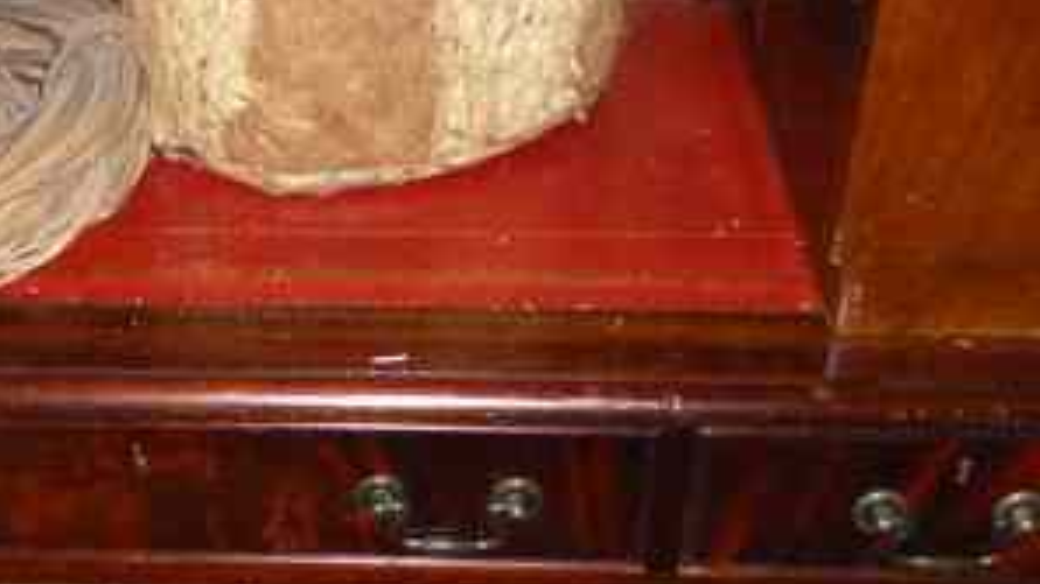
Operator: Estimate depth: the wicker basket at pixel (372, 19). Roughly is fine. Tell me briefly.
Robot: It's about 5 ft away.
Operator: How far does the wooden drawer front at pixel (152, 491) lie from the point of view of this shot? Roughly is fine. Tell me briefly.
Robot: 5 ft from the camera.
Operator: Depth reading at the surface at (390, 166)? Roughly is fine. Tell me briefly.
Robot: Close to 5 ft.
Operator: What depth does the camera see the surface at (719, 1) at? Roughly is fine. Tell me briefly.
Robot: It's roughly 6 ft from the lens.
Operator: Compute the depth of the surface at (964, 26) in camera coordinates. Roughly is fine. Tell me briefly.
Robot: The camera is 5 ft from the surface at (964, 26).
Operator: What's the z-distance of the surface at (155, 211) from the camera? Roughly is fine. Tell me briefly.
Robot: Looks like 5 ft.
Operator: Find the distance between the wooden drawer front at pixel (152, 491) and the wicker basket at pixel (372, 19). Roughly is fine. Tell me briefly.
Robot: 1 ft
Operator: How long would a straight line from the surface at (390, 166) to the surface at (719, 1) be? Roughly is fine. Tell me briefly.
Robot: 1 ft
